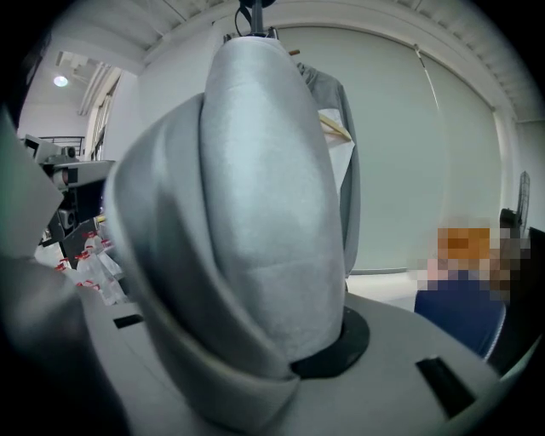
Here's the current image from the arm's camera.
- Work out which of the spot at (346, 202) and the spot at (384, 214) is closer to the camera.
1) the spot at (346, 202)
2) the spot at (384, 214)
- 1) the spot at (346, 202)
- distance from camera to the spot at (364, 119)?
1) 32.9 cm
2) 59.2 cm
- 2) 59.2 cm
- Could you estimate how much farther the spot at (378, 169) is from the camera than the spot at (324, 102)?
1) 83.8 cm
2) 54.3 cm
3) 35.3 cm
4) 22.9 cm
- 3) 35.3 cm
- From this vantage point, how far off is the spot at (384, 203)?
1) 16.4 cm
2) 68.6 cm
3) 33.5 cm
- 2) 68.6 cm
